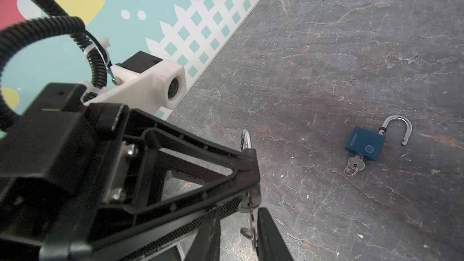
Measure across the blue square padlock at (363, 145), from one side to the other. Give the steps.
Actual span ≈ 3.5 cm
Edges: (359, 154), (370, 130)
Span in the image = sqrt((370 - 359)^2 + (154 - 130)^2) = 26 px
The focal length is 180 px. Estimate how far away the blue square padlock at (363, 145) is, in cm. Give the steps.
Depth = focal length * actual span / span in the image = 180 * 3.5 / 26 = 24.2 cm
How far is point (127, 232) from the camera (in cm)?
7.0
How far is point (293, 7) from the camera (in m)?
0.482
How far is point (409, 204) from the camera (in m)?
0.211
